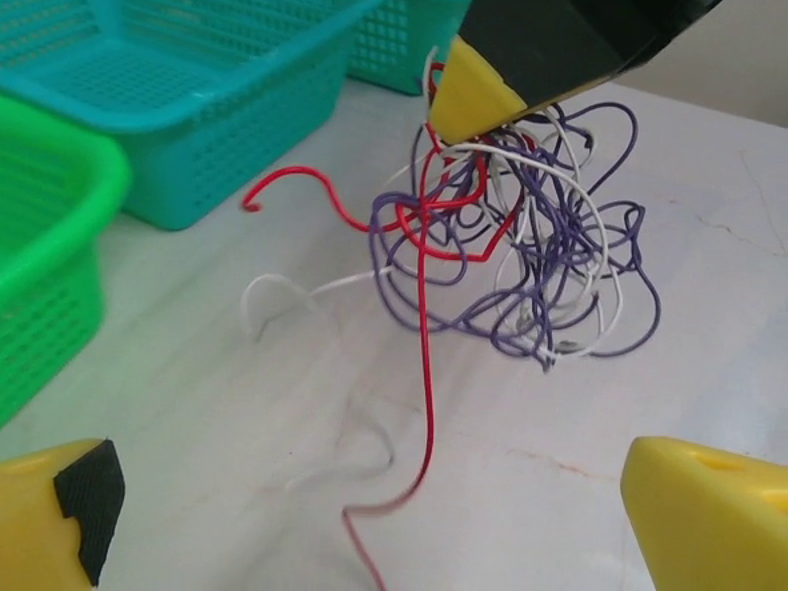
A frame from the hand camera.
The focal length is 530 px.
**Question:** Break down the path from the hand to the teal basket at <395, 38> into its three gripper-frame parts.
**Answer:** Right: 2.4 centimeters; up: 5.7 centimeters; forward: 42.0 centimeters

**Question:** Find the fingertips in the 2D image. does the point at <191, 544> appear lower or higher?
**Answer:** Lower

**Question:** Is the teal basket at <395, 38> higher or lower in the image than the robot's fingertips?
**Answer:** Higher

